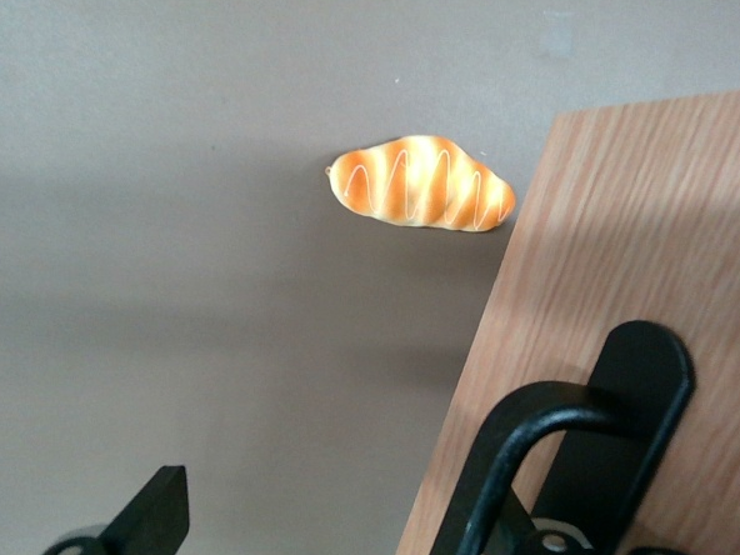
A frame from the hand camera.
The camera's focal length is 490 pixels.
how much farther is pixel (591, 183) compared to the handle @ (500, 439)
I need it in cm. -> 4 centimeters.
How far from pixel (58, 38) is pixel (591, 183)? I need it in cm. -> 33 centimeters.
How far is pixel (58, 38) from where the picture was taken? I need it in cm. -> 31 centimeters.
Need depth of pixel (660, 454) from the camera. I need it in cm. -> 12 centimeters.
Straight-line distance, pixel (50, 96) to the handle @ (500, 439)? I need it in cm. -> 35 centimeters.
